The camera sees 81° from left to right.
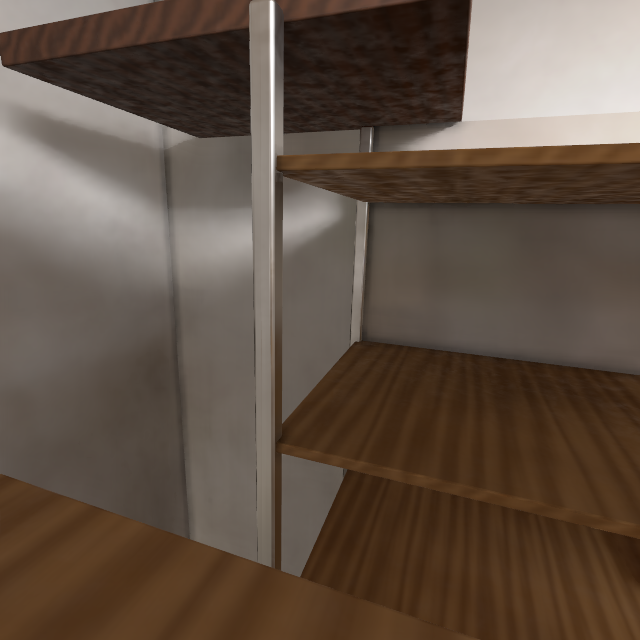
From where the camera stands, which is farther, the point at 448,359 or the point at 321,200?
the point at 321,200

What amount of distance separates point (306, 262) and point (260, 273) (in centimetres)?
85.6

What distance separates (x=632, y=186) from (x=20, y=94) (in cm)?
145.4

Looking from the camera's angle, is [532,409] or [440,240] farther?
[440,240]

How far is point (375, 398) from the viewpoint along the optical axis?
0.855m

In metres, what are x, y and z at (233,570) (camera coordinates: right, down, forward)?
(-0.056, 0.163, 0.242)

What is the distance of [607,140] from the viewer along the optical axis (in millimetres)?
956

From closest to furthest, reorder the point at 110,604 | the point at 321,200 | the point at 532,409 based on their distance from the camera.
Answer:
1. the point at 110,604
2. the point at 532,409
3. the point at 321,200

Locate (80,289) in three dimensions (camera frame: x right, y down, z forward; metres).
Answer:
(-0.804, -0.102, 1.250)

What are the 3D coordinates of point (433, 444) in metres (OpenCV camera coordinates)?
(0.207, 0.227, 0.678)

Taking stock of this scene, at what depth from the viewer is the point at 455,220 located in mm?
1113

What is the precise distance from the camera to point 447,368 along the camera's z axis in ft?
3.458

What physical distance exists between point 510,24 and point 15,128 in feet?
4.658

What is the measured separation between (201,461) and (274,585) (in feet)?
5.880

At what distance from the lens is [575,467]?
624 mm

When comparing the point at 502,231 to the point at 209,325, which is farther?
the point at 209,325

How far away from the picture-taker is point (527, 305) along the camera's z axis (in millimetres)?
1100

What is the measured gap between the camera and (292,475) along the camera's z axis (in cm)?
168.4

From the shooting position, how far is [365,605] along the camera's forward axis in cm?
22.2

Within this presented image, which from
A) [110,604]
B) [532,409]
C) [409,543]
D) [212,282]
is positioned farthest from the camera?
[212,282]

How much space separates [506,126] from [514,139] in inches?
1.64

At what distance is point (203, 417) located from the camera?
178.1cm

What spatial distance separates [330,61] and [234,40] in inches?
6.99
